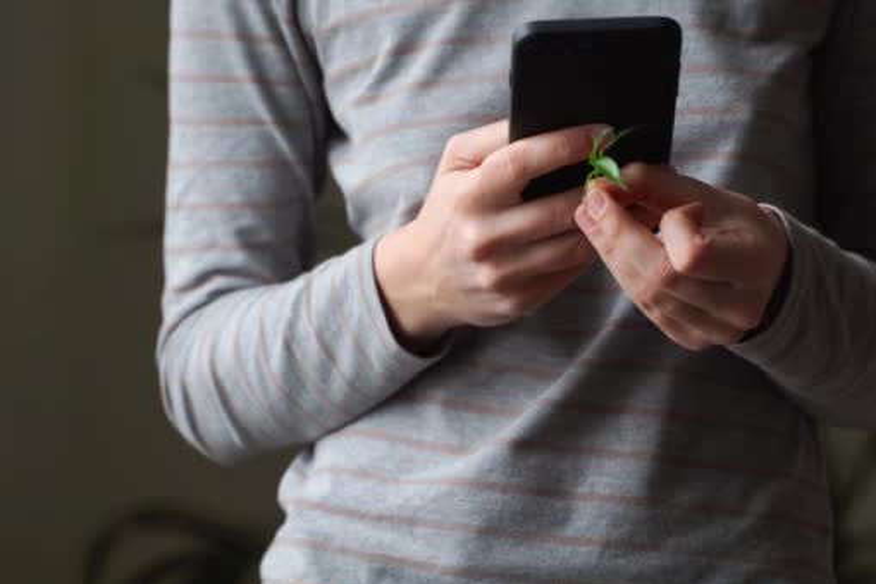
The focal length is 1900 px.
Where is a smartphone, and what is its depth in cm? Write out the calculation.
Location: (596, 86)
Endpoints: (512, 105), (678, 69)
Size in pixels = sqrt((678 - 512)**2 + (105 - 69)**2) = 170 px
Physical size ~ 7.3 cm
Distance from the camera = focal length * physical size / size in pixels = 1900 * 7.3 / 170 = 81.6 cm
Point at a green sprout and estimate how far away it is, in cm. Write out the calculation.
Location: (604, 161)
Endpoints: (587, 190), (610, 128)
Size in pixels = sqrt((610 - 587)**2 + (190 - 128)**2) = 66 px
Physical size ~ 2.8 cm
Distance from the camera = focal length * physical size / size in pixels = 1900 * 2.8 / 66 = 80.6 cm
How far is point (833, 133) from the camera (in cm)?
97.3
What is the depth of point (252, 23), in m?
0.98
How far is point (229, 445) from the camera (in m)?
1.01
